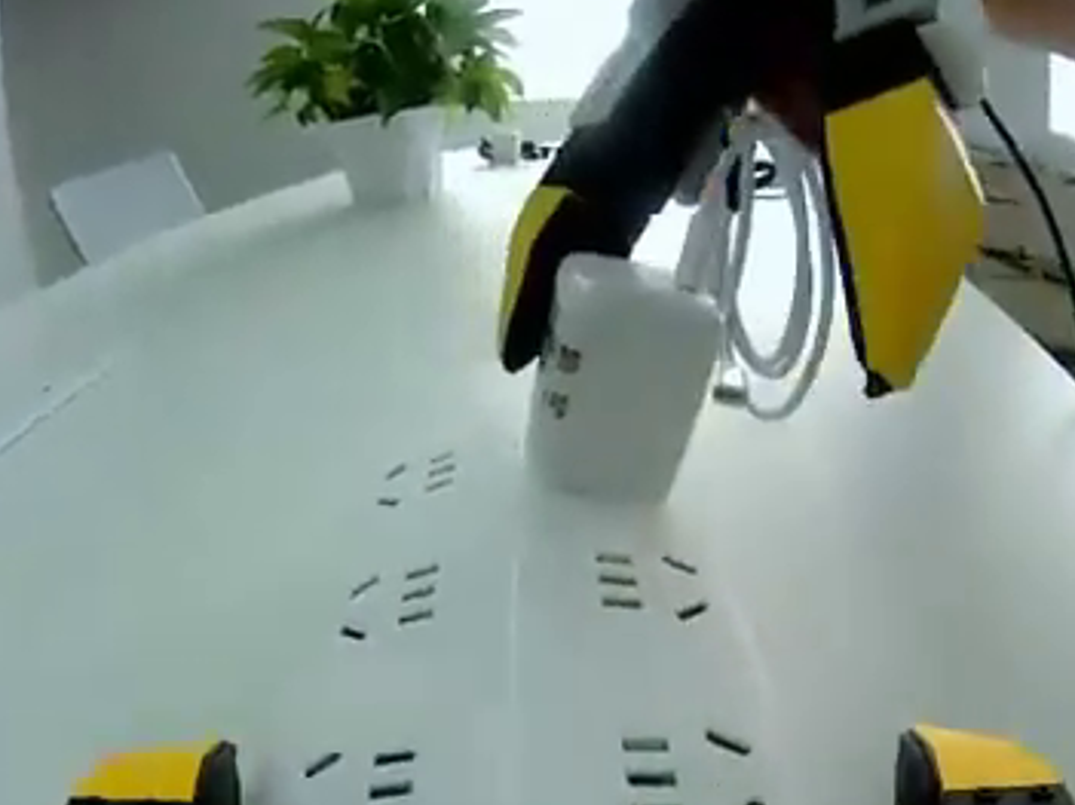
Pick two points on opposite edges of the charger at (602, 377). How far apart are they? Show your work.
True span ≈ 3.6 cm
Endpoints: (539, 364), (706, 400)
Span in pixels = √((706 - 539)² + (400 - 364)²) = 171 px
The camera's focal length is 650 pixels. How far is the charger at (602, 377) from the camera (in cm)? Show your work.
Distance = focal length · true span / span in pixels = 650 · 3.6 / 171 = 13.7 cm
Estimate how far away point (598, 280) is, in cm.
12.1
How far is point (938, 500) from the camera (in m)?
0.184
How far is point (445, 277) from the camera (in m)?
0.437
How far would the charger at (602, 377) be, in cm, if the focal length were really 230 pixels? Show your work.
Distance = focal length · true span / span in pixels = 230 · 3.6 / 171 = 4.8 cm
